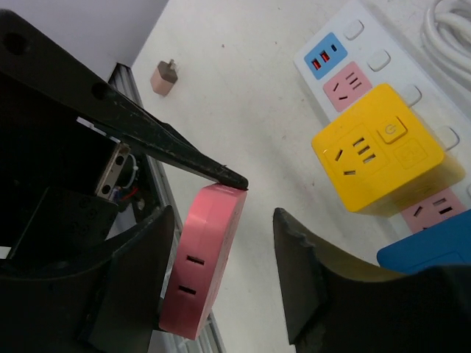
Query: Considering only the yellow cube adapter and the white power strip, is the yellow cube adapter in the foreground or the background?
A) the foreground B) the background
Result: A
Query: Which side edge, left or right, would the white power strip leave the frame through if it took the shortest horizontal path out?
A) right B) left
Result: A
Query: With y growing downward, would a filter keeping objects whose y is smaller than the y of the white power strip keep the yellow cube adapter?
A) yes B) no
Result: B
